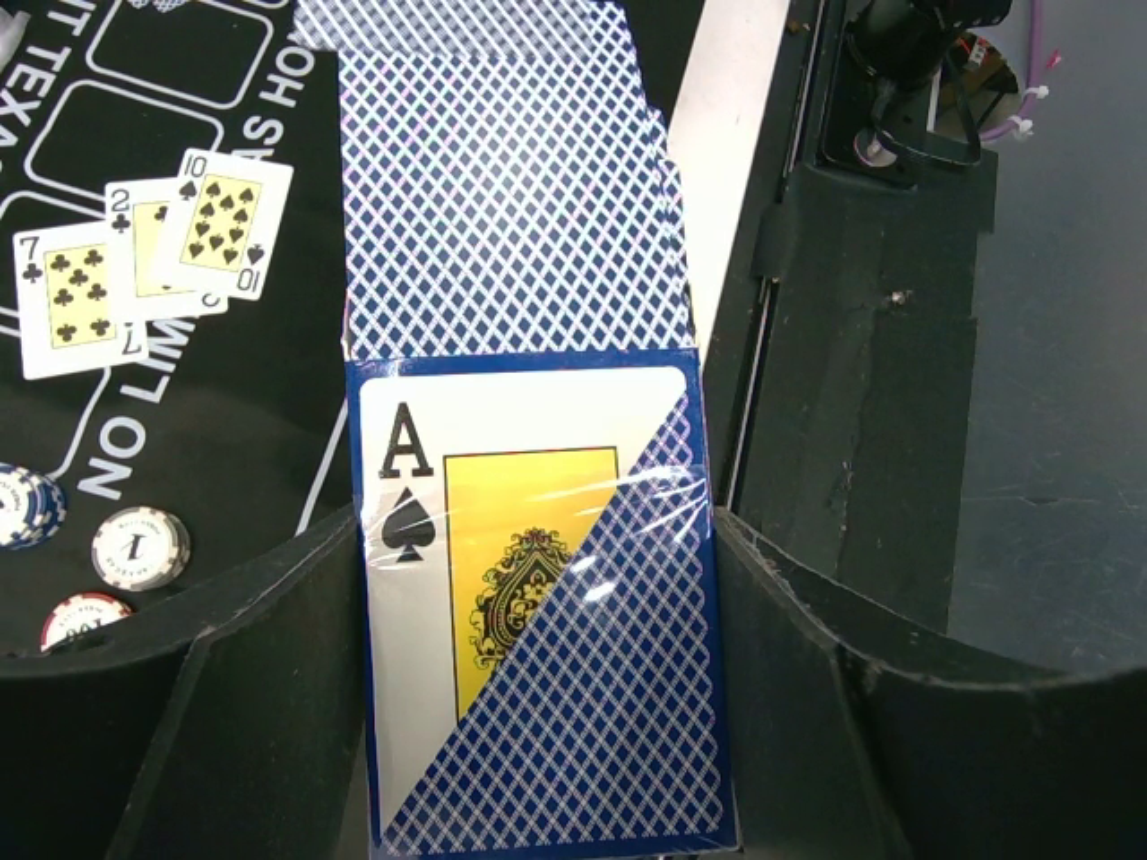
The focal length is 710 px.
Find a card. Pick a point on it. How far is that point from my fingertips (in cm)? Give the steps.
Where the fingertips would meet: pixel (546, 519), depth ≈ 14.9 cm
Card: pixel (224, 214), depth ≈ 40.3 cm
Ahead = object depth − fingertip depth = 40.3 − 14.9 = 25.4 cm
Right of the fingertips ≈ -19.4 cm
Down from the fingertips ≈ -14.6 cm
Distance = √(ahead² + right² + down²) = √(25.4² + (-19.4)² + (-14.6)²) = 35.1 cm
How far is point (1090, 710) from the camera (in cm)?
3.2
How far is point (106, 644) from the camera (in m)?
0.070
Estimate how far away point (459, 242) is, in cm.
13.2
